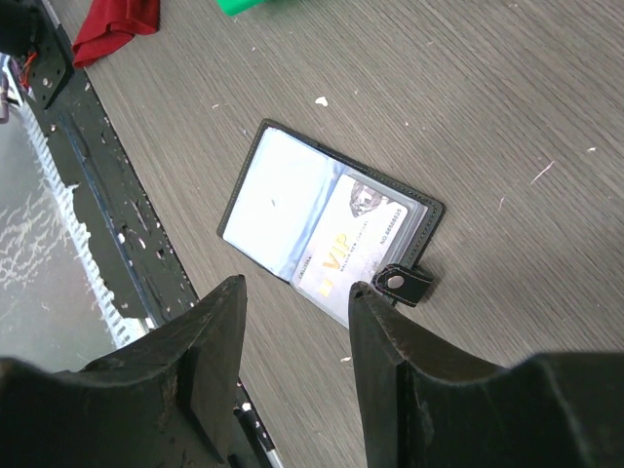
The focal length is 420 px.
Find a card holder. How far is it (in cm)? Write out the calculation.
Position in the image: (333, 226)
Endpoints: (301, 292), (365, 165)
Size in the image = √((365 - 301)² + (292 - 165)²) = 142 px
Actual size ≈ 9.9 cm
Depth = focal length × actual size / size in the image = 420 × 9.9 / 142 = 29.3 cm
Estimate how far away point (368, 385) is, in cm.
10.4
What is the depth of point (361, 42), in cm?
28.8
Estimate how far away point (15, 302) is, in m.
0.545
